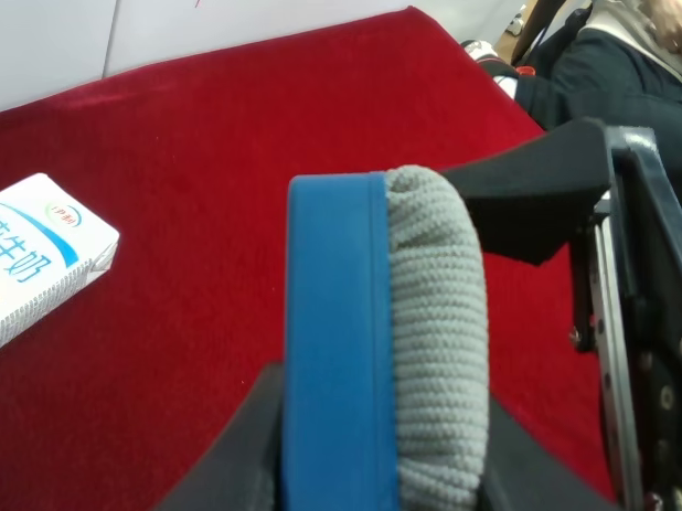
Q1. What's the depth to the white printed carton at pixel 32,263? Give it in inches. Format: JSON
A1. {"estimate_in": 14.8}

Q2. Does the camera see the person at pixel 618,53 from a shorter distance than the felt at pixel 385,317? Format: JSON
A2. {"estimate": false}

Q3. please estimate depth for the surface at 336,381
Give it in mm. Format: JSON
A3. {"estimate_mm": 83}

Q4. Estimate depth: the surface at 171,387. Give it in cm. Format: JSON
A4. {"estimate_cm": 41.3}

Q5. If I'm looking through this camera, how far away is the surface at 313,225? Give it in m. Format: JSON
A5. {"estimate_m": 0.091}

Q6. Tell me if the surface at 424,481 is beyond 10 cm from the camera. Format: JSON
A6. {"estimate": false}

